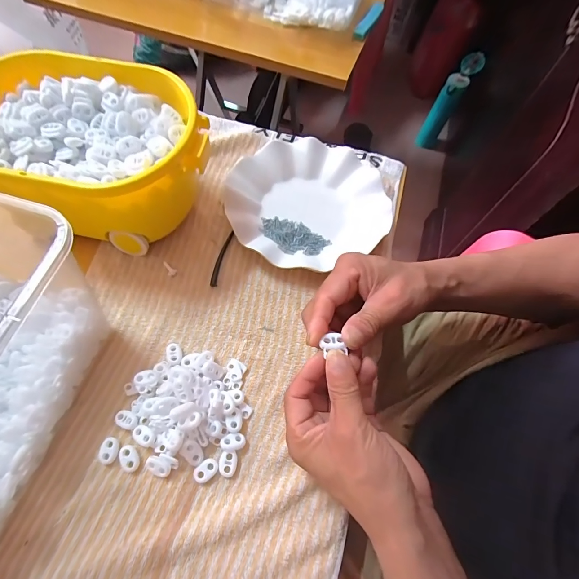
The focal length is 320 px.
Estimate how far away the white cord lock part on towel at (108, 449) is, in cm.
28.2
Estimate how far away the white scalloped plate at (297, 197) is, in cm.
37.3
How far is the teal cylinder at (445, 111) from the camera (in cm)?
105.3
